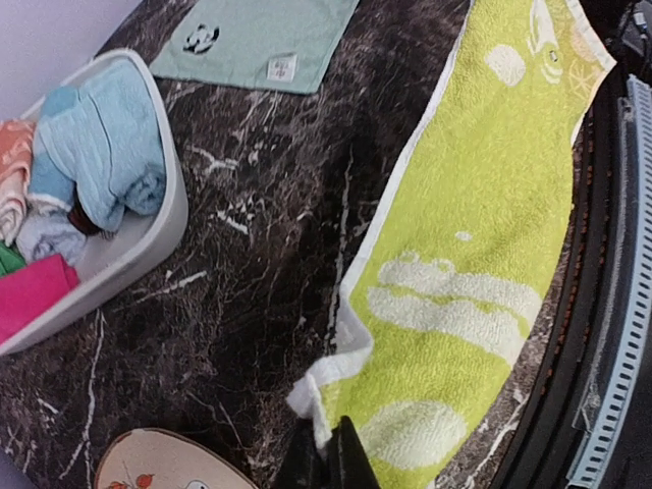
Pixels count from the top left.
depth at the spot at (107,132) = 273 millimeters
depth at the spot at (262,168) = 338 millimeters
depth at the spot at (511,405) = 253 millimeters
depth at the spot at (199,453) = 250 millimeters
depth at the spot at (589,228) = 282 millimeters
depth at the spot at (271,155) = 341 millimeters
